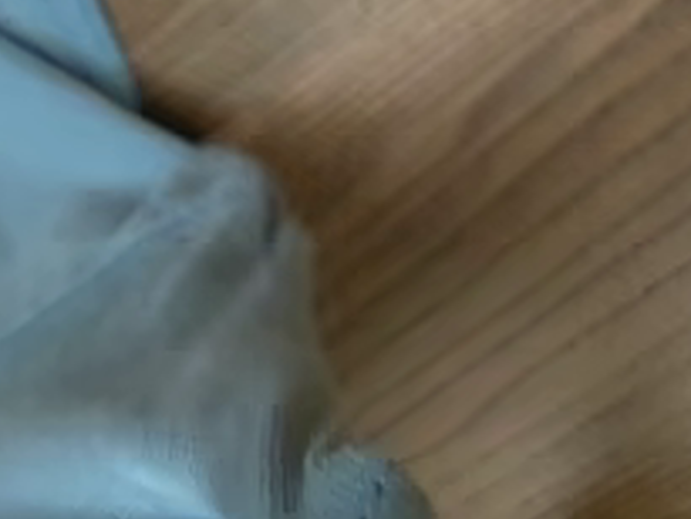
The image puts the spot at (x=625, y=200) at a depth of 26.3 cm.
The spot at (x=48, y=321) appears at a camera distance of 29.7 cm.
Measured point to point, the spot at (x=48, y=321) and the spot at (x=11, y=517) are 5.3 cm apart.
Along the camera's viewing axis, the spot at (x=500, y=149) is 26.5 cm out.
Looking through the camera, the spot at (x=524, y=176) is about 26.6 cm away.
